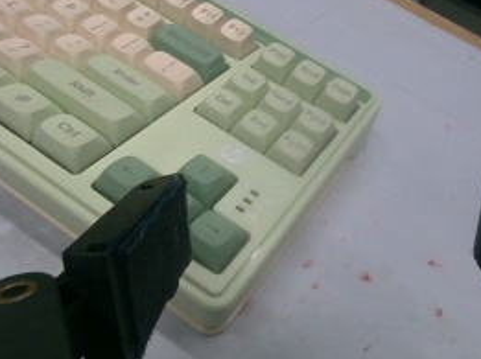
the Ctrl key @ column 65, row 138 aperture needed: 2.2 cm
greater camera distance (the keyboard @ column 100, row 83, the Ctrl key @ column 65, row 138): The keyboard
